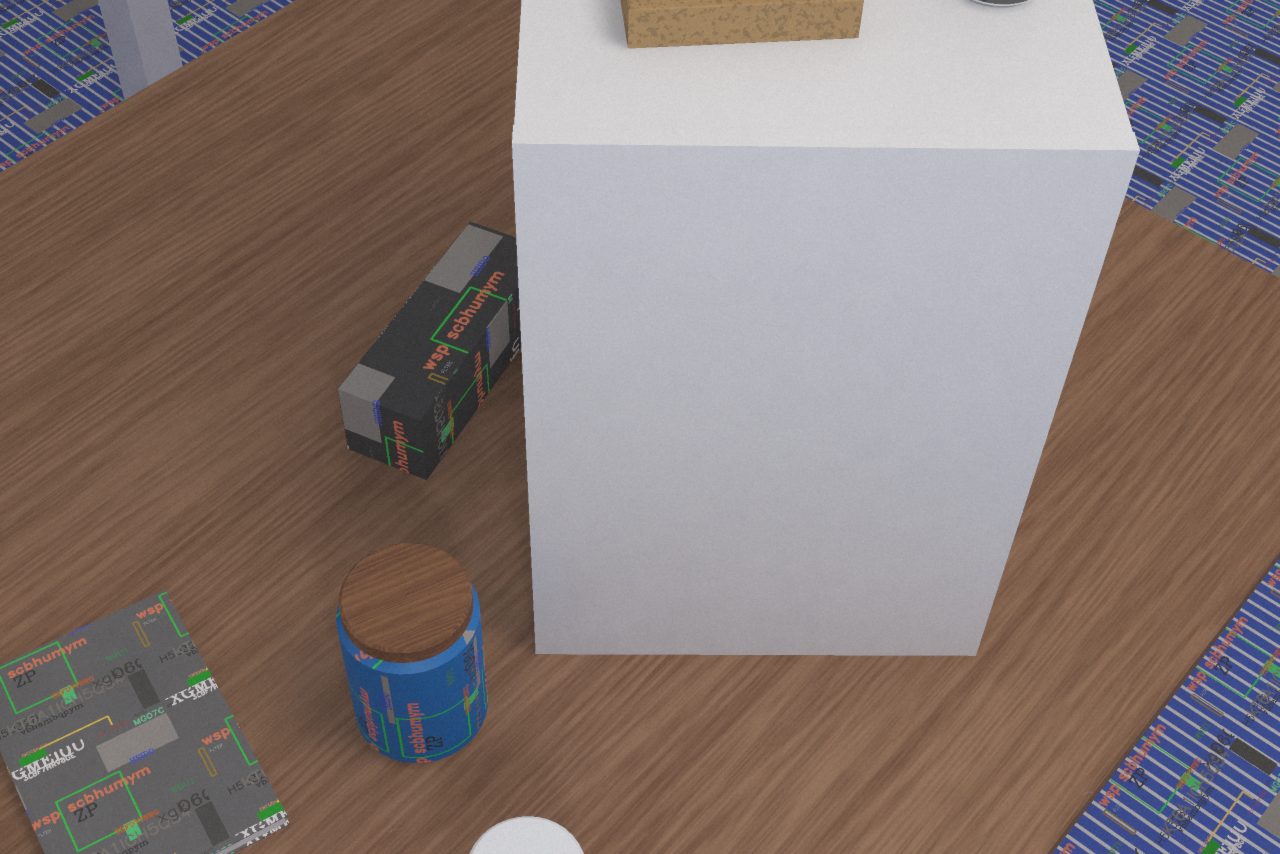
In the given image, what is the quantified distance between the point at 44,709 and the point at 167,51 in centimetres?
159.3

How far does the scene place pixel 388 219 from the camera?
1431 mm

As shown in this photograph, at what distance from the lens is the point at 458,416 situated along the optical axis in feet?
4.147

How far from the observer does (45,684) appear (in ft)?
3.664

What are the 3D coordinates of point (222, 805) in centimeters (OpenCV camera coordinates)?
(-26.4, 24.0, 106.3)

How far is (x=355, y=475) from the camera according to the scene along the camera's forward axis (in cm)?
125.2

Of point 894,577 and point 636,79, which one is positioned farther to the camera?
point 894,577

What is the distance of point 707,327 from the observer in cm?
90.7

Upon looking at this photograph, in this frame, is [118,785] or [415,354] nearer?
[118,785]

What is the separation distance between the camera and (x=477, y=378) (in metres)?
1.273

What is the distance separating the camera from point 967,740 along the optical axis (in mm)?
1119

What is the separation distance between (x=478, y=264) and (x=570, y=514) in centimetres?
33.1

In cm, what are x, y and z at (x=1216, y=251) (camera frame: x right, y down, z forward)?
(49.0, -14.9, 142.9)

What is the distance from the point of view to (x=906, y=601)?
3.642 ft

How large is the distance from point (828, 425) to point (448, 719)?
0.310 metres

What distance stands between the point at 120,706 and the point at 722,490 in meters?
0.428

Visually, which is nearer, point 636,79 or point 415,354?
point 636,79

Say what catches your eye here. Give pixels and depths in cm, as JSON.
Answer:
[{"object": "box", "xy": [437, 356], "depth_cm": 123.6}]
